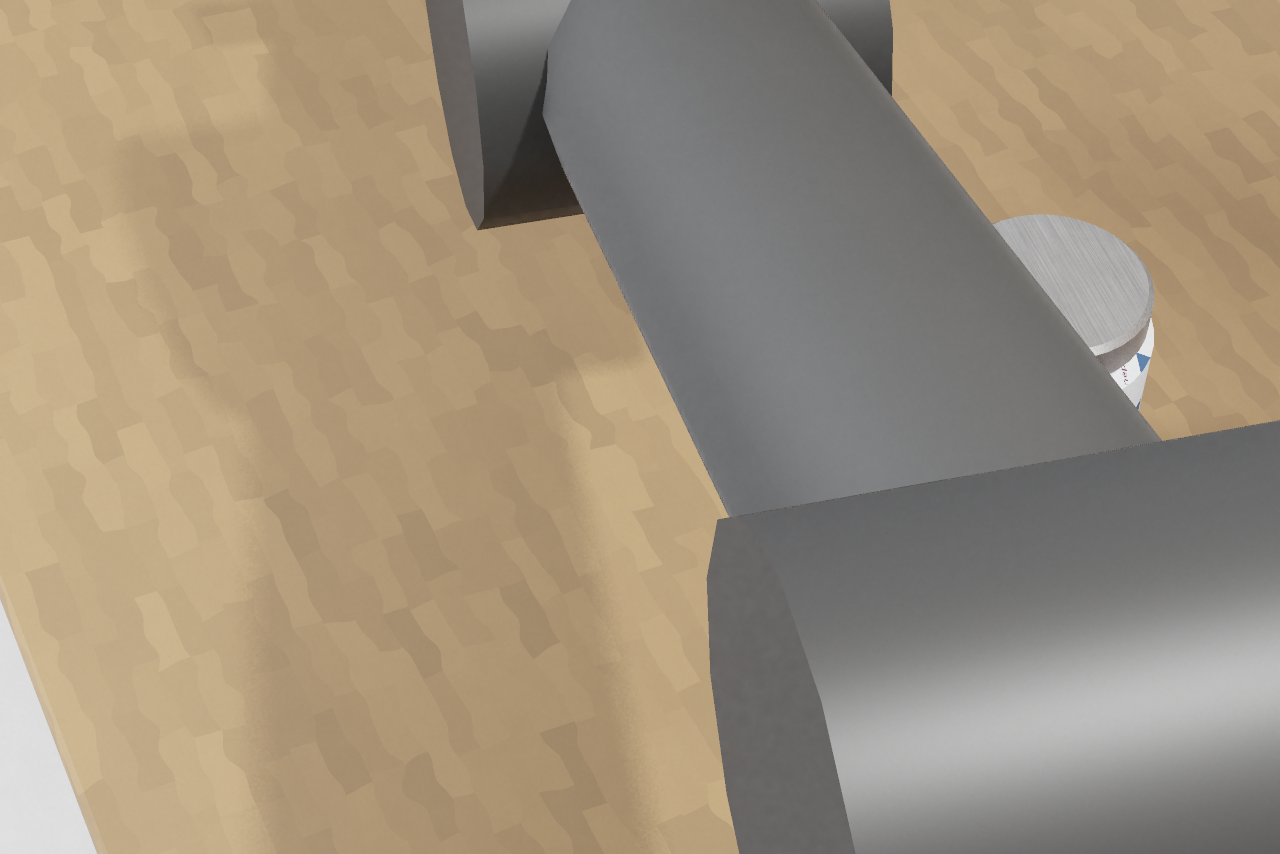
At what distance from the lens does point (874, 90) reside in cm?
53.4

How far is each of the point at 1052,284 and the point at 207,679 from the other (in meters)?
0.298

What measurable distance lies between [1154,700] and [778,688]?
5.7 cm

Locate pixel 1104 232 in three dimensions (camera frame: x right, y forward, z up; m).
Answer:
(0.147, 0.769, 0.062)

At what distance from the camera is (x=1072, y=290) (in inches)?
29.59

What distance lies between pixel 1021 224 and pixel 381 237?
0.267 m

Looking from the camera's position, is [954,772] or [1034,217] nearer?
[954,772]

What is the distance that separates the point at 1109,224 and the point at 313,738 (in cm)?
37.0

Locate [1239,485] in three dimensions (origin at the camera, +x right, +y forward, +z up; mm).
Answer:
(90, 366, -9)

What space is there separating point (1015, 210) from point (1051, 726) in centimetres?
61.4

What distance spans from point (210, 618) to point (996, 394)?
0.444m

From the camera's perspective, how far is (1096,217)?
0.933 m

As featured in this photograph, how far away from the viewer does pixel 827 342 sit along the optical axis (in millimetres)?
442

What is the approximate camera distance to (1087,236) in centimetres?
76.8

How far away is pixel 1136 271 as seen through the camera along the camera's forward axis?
75.7 cm

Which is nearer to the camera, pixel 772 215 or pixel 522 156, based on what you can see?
pixel 772 215

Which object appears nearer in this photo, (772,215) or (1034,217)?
(772,215)

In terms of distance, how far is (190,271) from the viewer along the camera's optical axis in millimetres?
912

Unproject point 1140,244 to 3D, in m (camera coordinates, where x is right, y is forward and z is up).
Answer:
(0.190, 0.923, 0.069)

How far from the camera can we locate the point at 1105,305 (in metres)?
0.747

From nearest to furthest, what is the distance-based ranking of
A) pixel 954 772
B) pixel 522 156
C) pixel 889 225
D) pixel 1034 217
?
pixel 954 772 < pixel 889 225 < pixel 522 156 < pixel 1034 217

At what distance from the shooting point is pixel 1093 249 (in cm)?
76.4

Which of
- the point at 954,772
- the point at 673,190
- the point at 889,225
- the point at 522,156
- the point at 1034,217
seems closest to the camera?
the point at 954,772
